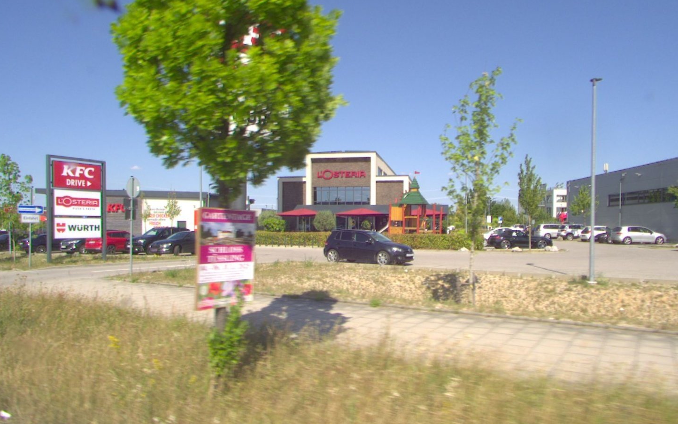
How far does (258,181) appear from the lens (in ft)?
14.1

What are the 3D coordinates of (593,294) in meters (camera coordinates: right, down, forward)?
(7.31, 2.29, 12.89)

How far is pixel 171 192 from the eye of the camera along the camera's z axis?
179 feet

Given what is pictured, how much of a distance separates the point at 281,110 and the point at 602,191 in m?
52.7

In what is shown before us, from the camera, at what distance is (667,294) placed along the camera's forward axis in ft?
39.7

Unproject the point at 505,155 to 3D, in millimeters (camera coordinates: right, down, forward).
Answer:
(4417, -1427, 12146)

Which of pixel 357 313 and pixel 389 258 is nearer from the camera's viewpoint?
pixel 357 313

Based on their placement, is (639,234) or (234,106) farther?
(639,234)

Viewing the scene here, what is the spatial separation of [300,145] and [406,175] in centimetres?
4714

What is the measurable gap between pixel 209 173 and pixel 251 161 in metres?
0.39

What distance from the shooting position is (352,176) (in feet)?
170

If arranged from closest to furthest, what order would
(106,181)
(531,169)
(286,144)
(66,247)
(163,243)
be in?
(286,144) < (106,181) < (163,243) < (531,169) < (66,247)

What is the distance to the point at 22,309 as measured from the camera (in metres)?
7.26

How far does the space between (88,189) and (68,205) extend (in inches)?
45.4

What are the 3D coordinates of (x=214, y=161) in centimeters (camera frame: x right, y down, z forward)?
(-104, -40, 393)

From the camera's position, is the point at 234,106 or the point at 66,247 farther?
the point at 66,247

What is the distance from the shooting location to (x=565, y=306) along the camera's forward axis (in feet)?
41.8

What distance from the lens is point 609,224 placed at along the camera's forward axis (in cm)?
4649

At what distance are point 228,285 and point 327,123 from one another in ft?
5.51

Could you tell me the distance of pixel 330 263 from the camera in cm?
1998

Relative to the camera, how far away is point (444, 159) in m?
11.8

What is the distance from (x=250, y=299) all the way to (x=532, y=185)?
2807cm

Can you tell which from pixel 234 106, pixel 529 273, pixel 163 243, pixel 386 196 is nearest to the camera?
pixel 234 106
